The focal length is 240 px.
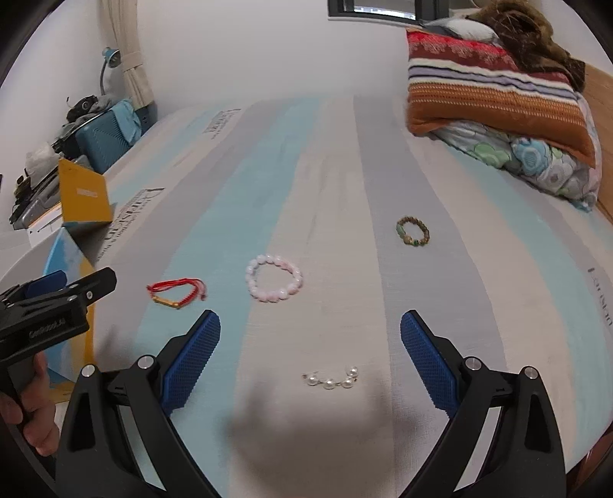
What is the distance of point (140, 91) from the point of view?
74.3 centimetres

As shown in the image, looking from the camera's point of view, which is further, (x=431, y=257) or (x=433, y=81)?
(x=433, y=81)

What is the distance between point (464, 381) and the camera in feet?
0.198

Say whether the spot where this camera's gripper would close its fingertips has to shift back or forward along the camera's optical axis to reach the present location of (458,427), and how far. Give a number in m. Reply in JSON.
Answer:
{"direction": "back", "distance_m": 0.089}

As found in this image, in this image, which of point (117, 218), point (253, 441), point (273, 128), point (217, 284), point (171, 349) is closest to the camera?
point (171, 349)

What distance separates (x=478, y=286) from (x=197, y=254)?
15.56 inches

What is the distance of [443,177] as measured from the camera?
46.6 cm

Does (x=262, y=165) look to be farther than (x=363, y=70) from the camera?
No

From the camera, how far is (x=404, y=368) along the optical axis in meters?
0.198

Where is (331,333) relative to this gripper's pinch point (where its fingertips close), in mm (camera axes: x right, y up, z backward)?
(18, -49, -101)

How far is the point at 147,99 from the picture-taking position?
31.66 inches

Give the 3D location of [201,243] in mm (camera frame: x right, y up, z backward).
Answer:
(-172, 11, -336)

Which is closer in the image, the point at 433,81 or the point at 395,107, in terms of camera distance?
the point at 433,81

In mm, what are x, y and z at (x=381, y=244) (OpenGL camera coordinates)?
(95, 7, -316)

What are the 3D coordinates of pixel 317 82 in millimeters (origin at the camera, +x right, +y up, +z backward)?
(21, 748, -866)

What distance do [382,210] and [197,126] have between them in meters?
0.836

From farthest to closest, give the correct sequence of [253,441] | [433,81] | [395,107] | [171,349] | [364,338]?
[395,107], [433,81], [364,338], [253,441], [171,349]

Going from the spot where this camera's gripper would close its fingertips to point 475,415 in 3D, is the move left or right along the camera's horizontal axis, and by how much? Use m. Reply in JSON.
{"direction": "right", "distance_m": 0.045}

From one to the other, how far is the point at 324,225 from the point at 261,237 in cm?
9.4

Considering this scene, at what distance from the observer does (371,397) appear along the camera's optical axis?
182 millimetres

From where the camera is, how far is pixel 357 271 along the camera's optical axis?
0.284 metres

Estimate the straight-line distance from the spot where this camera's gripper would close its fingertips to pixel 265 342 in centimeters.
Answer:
12.2

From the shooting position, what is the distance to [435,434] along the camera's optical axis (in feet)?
0.481

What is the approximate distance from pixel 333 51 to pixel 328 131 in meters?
0.515

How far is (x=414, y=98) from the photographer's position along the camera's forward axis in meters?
0.569

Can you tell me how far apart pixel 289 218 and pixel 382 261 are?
159 mm

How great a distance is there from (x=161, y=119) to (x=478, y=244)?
140.2 centimetres
